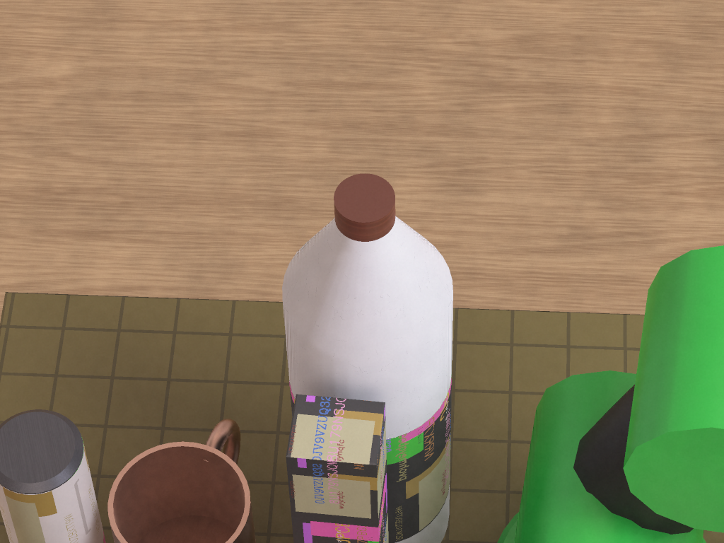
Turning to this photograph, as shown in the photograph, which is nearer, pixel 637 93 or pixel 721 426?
pixel 721 426

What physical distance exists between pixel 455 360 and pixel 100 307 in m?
0.227

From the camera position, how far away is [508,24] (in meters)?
2.590

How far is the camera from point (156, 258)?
7.943 ft

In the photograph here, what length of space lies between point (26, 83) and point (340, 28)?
342mm

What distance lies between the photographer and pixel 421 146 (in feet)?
8.191

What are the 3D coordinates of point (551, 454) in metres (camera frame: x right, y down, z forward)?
(0.100, 0.097, 1.270)

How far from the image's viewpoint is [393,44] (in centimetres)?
257.7

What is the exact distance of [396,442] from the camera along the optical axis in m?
1.278

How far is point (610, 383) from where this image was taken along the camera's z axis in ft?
4.189

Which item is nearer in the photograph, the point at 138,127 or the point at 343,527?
the point at 343,527

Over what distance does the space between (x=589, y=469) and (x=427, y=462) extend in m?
0.111

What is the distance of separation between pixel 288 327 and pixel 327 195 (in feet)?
4.040

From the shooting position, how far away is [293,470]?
120.9 centimetres

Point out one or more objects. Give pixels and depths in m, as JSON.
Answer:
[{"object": "mug", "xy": [184, 493], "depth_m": 1.400}]

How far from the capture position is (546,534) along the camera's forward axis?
4.060 feet

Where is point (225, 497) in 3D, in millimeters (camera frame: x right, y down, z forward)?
(-79, 131, 1389)

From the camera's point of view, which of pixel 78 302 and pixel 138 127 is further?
pixel 138 127
